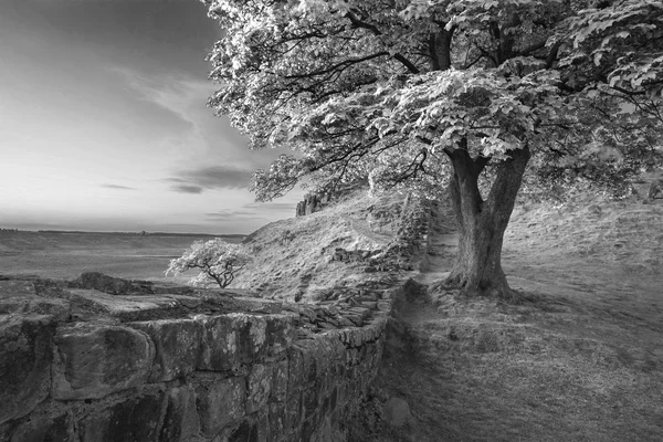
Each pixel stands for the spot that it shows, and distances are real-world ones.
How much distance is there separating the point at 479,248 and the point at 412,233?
8829 mm

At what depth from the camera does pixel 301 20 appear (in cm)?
732

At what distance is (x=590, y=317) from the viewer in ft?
33.2

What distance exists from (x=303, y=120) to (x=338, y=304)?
12.5ft

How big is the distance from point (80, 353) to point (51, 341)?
0.13 m

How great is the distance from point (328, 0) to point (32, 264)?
29.7 ft

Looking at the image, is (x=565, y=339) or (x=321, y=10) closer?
(x=321, y=10)

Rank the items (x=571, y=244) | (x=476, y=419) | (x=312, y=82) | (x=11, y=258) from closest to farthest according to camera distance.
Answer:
(x=476, y=419)
(x=312, y=82)
(x=11, y=258)
(x=571, y=244)

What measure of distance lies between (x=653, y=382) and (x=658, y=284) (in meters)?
10.3

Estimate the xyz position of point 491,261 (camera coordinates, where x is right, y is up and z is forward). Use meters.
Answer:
(4.52, -1.14, 11.12)

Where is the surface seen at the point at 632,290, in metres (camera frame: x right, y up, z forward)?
(10.69, -2.45, 13.96)

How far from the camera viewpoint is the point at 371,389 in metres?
6.34

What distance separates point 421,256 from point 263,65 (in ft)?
36.5

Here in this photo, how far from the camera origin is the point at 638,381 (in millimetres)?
7008

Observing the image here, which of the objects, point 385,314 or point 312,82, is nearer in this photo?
point 385,314

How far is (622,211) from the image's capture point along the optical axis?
2120 centimetres

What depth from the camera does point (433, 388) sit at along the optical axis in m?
6.87

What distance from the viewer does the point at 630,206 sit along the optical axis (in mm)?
21688

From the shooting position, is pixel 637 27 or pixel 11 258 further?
pixel 11 258

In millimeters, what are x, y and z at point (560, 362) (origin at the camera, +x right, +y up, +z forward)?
(4393, -2720, 7531)

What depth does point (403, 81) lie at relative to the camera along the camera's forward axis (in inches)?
381

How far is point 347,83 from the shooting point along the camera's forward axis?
1035 centimetres

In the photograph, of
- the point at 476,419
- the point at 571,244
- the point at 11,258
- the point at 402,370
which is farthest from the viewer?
the point at 571,244
